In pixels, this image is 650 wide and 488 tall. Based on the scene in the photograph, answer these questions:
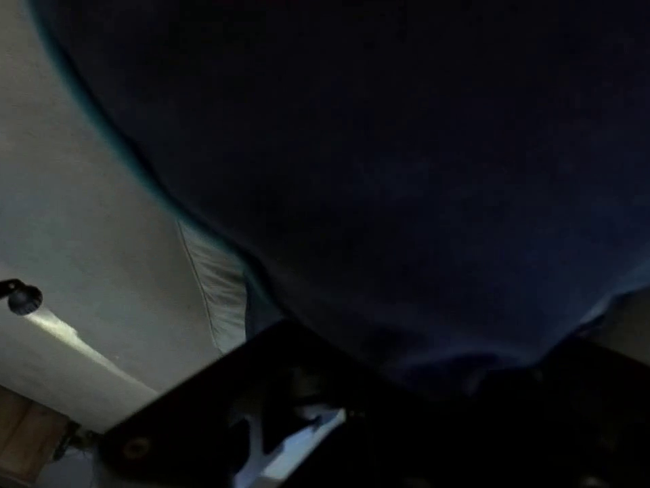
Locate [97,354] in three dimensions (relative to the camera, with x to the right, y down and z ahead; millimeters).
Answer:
(-1131, 552, 2399)

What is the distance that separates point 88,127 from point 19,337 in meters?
1.78

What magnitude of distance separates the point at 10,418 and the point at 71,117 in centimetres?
300.2

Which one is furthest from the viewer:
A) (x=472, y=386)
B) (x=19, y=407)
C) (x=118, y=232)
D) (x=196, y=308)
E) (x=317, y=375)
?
(x=19, y=407)

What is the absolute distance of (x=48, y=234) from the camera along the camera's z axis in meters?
1.65

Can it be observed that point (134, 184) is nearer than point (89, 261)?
Yes

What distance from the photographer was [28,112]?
122.5 cm

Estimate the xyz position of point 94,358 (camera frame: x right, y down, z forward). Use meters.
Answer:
(-1.169, 0.583, 2.442)

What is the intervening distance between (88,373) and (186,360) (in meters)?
0.84

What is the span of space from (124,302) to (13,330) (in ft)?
3.16

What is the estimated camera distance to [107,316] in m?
2.03

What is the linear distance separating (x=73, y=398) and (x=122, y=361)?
1035 millimetres

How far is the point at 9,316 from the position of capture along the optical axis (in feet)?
7.48

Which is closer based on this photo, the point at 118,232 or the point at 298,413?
the point at 298,413

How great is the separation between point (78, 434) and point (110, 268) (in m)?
2.56

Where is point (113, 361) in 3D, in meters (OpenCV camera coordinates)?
(-1.058, 0.588, 2.414)

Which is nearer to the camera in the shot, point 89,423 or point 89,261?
point 89,261

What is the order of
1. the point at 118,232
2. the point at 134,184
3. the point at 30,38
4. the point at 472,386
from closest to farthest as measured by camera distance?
the point at 472,386
the point at 30,38
the point at 134,184
the point at 118,232

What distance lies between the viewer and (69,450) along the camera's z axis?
3.49 meters

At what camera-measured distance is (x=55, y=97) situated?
45.85 inches

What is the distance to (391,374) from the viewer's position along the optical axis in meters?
0.10

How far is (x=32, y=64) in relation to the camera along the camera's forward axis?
43.46 inches

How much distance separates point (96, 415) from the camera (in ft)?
10.79
